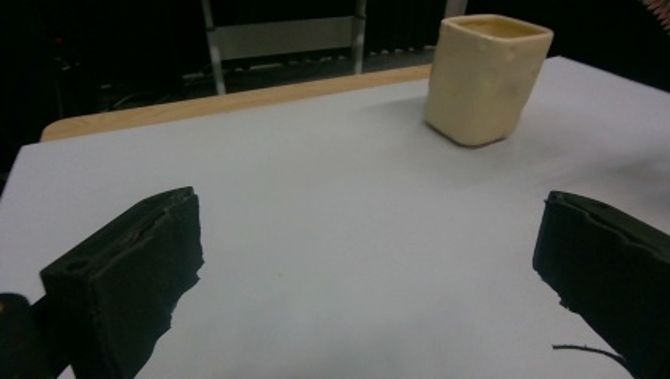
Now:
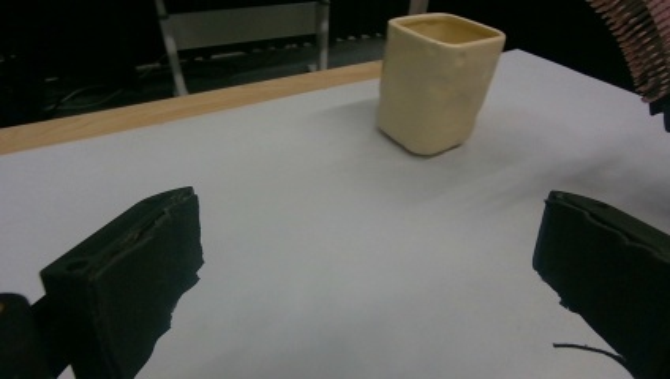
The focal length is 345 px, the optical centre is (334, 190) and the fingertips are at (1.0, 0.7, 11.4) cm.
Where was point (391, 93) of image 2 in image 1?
[440, 87]
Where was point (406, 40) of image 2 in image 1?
[459, 36]
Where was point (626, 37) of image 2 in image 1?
out of view
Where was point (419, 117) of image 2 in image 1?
[468, 108]
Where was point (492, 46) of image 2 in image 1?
[540, 42]
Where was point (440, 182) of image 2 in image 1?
[486, 170]
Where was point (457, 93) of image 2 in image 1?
[505, 86]
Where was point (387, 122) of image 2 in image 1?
[435, 115]
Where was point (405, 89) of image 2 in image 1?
[455, 82]
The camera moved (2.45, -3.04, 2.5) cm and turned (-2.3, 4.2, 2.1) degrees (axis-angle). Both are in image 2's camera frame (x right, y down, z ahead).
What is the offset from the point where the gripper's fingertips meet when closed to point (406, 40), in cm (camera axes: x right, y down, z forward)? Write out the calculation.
Match in image 1: (459, 36)
Lens distortion: small
Corrected for the turn = (459, 36) rotated by (2.3, -4.2, -2.1) degrees = (427, 19)
Shift in x = 427 − 406 = 21 px
Pixels from centre = 427 − 334 = 93 px
Depth = (focal length × move right − pixels from centre × move ahead) / shift = (345 × 2.45 − 93 × 2.5) / 21 = (845.25 − 232.5) / 21 = 612.75 / 21 = 29.2 cm
Right of the camera = (x − centre x) × depth / focal length = (406 − 334) × 29.2 / 345 = 6.1 cm
Down from the camera = (y − centre y) × depth / focal length = (40 − 190) × 29.2 / 345 = -12.7 cm
From the fingertips = (right, down, depth) − fingertips = (6.1, -12.7, 29.2) − (1.0, 0.7, 11.4) = (5.1, -13.4, 17.8) cm
Would the fingertips close on that exact spot? no
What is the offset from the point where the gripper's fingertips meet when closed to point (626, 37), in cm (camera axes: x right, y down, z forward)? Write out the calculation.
Match in image 1: out of view, so can't triangulate
Depth ≈ 20.1 cm
Right of the camera ≈ 17.2 cm
Down from the camera ≈ -9.0 cm
From the fingertips = (right, down, depth) − fingertips = (17.2, -9.0, 20.1) − (1.0, 0.7, 11.4) = (16.2, -9.7, 8.7) cm
Would the fingertips close on that exact spot? no
